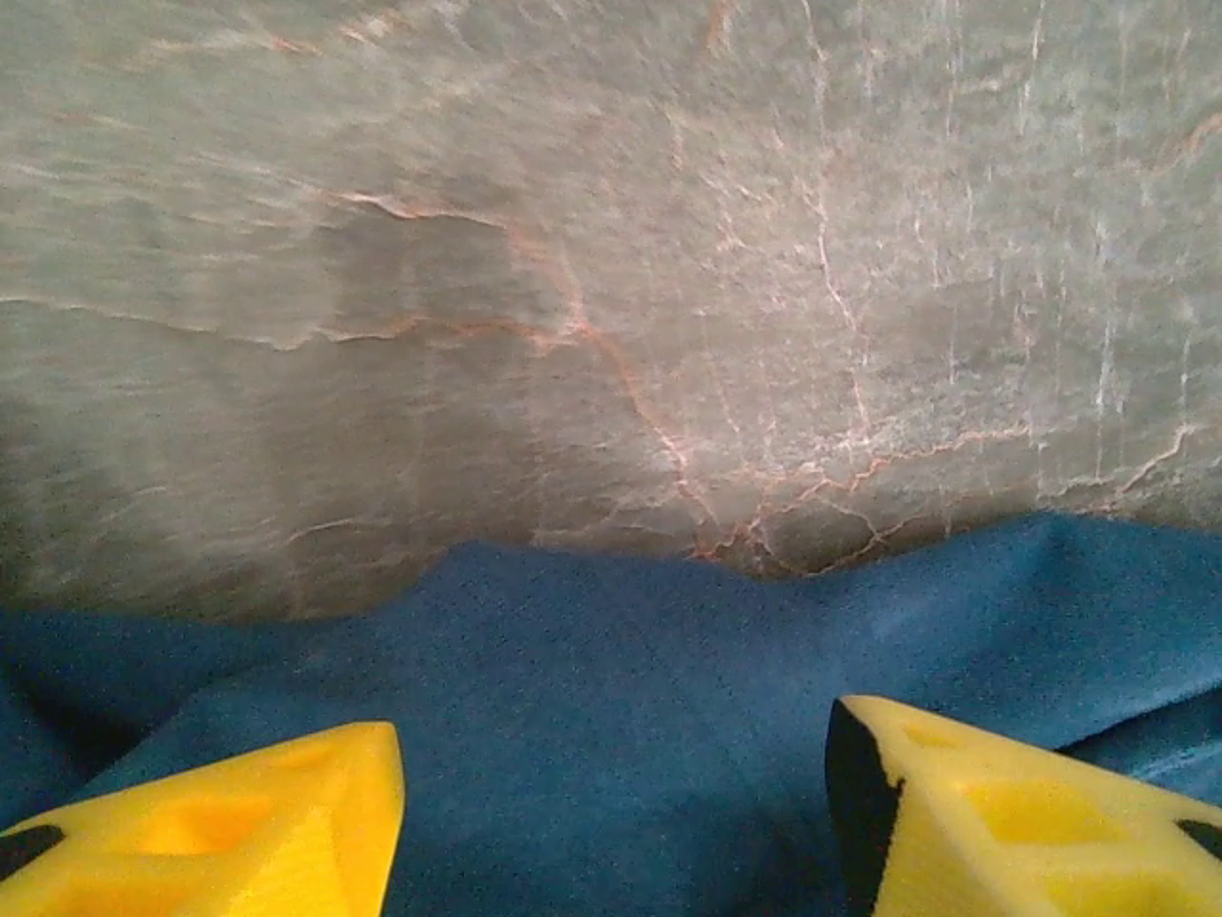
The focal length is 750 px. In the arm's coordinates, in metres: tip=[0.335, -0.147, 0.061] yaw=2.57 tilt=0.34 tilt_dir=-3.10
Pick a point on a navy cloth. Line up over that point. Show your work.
Navy cloth: pixel (608, 717)
Where the gripper would land: (541, 586)
Offset right in the image ≈ 0.011 m
Offset up in the image ≈ -0.028 m
Image right, in the arm's axes = (cos(yaw), sin(yaw)) = (cos(2.57), sin(2.57)) = (-0.841, 0.541)
Image up, in the arm's axes = (-sin(yaw), cos(yaw)) = (-0.541, -0.841)
Move = offset right × image right + offset up × image up = 0.011 × (-0.841, 0.541) + (-0.028) × (-0.541, -0.841) = (0.006, 0.029) m
New position = tip + move = (0.335, -0.147) + (0.006, 0.029) = (0.341, -0.118) m
Distance to move = √(0.006² + 0.029²) = 0.030 m
Lined up before moving (within 0.02 m)? 0.030 ≥ 0.02, so no
